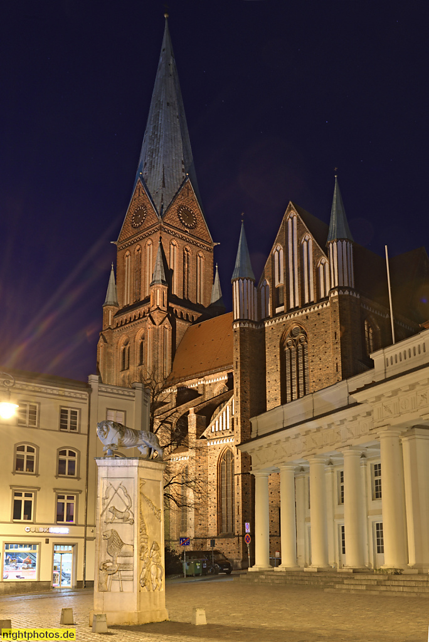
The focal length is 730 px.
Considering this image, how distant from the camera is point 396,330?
50.1m

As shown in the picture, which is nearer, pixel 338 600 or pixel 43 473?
pixel 338 600

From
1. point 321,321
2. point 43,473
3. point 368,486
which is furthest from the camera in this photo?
point 321,321

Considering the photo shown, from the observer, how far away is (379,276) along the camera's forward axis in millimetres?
53531

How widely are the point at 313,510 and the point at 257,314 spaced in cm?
2440

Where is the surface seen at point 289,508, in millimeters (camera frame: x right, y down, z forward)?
(3364, 8402, 32594)

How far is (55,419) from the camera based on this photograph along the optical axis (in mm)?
38188

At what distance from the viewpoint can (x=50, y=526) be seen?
3625cm

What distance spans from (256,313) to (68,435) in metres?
19.2

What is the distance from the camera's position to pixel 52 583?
116 ft

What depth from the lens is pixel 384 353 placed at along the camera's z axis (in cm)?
2600

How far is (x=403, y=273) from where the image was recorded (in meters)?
55.1

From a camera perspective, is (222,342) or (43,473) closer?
(43,473)

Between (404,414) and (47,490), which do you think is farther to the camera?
(47,490)

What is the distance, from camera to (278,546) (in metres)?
48.9

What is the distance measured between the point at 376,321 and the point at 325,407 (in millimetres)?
19504

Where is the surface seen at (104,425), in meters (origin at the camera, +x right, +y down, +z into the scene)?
(-2.30, 2.18, 15.18)

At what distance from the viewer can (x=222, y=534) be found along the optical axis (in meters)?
53.0

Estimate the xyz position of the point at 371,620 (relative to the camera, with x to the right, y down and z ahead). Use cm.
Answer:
(314, 599, 1450)

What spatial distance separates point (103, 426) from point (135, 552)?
8.63ft

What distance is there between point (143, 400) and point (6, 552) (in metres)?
11.9

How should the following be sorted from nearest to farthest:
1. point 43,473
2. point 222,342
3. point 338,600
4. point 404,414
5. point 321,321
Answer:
point 338,600
point 404,414
point 43,473
point 321,321
point 222,342

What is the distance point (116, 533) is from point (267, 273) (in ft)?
130
